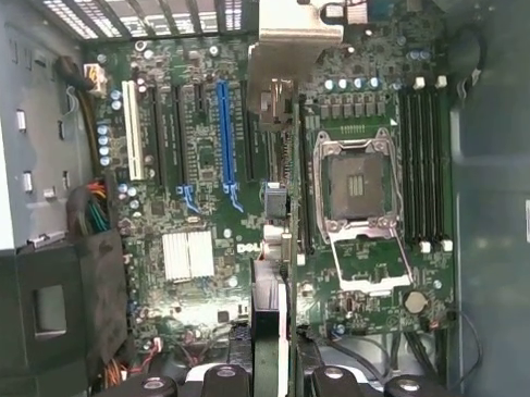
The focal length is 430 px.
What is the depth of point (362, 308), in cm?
40.5
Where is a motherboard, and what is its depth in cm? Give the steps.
Pixel: (202, 175)
Opposite edges: (116, 190), (450, 155)
Span in the image = sqrt((450 - 116)^2 + (190 - 155)^2) = 336 px
Physical span: about 30.7 cm
Distance = focal length * physical span / span in the image = 430 * 30.7 / 336 = 39.3 cm
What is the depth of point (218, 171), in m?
0.39
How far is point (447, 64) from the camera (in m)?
0.39
